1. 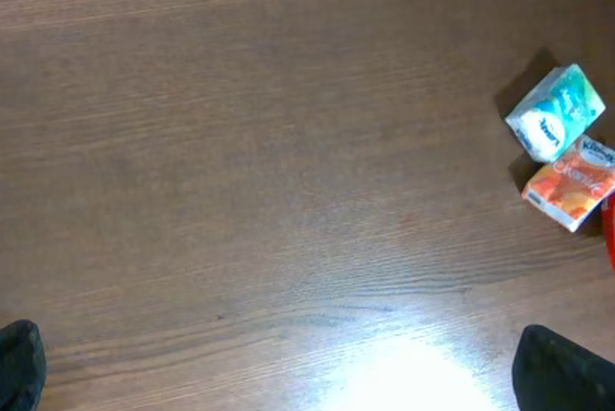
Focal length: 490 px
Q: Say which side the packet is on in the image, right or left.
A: right
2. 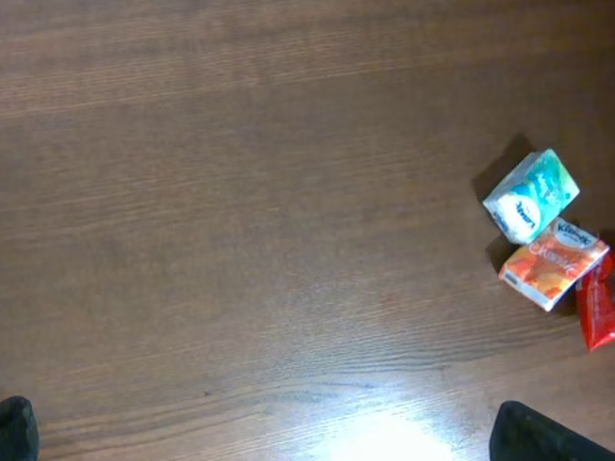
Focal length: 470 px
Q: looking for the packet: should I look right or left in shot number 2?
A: right
